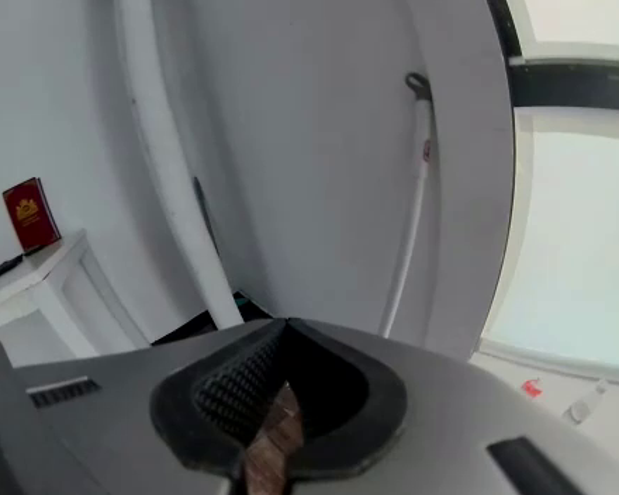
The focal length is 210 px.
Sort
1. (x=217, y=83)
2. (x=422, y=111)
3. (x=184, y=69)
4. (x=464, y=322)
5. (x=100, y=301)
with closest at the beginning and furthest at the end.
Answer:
(x=422, y=111) < (x=464, y=322) < (x=217, y=83) < (x=184, y=69) < (x=100, y=301)

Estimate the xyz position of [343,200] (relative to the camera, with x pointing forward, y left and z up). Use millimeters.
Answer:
(406, -68, 91)

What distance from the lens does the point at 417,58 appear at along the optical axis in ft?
0.639

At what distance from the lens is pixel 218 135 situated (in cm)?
60.9

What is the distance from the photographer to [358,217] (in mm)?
403

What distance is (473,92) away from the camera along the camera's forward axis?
0.170 m

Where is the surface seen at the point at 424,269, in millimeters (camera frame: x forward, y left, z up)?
(355, -200, -41)

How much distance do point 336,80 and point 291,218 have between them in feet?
1.128

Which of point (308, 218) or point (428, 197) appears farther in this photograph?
point (308, 218)

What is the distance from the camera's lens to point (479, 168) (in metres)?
0.211

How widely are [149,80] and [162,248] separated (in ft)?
2.435

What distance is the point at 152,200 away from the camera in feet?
2.592

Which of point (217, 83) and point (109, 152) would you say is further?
point (109, 152)

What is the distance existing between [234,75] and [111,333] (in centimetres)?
118.2

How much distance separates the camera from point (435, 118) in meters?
0.221

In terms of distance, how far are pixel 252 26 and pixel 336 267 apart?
0.597 metres

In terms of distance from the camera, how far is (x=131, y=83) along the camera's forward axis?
0.327 meters

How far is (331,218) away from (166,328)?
1047mm

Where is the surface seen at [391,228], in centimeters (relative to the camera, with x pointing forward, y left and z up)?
(36.2, -14.4, 3.1)

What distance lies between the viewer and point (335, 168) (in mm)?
381

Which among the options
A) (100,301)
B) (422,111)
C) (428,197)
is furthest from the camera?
(100,301)

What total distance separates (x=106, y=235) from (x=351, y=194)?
980 millimetres

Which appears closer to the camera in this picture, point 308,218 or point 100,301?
point 308,218
